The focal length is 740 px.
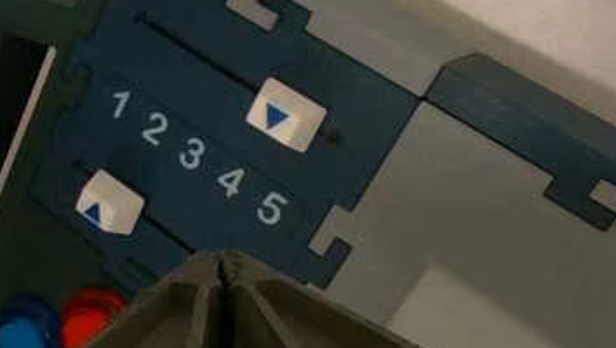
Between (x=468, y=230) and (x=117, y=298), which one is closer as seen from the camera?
(x=468, y=230)

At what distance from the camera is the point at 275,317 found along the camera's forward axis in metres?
0.103

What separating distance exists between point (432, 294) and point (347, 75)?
64mm

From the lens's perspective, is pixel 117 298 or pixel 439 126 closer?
pixel 439 126

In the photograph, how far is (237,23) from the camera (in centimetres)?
21.2

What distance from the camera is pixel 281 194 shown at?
0.716 ft

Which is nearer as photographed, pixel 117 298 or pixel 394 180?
pixel 394 180

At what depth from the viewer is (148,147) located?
23.0cm

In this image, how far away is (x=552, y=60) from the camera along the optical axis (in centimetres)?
27.0

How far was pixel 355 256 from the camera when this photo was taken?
0.215 meters

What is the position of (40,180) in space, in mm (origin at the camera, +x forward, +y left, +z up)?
(247, 93, -2)

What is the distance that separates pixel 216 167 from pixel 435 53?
71 millimetres

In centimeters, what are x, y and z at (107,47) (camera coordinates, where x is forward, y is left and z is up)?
(22.8, 6.4, 4.0)

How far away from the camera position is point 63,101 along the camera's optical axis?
23.8 centimetres

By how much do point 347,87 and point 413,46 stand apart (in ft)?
0.066

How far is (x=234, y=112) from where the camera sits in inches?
8.58

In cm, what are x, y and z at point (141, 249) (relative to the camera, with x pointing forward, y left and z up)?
(23.8, 5.5, -2.5)

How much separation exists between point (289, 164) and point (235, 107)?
0.91 inches

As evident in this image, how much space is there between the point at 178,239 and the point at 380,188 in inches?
2.64

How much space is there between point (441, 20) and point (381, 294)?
0.374 feet

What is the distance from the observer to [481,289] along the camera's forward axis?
206 mm
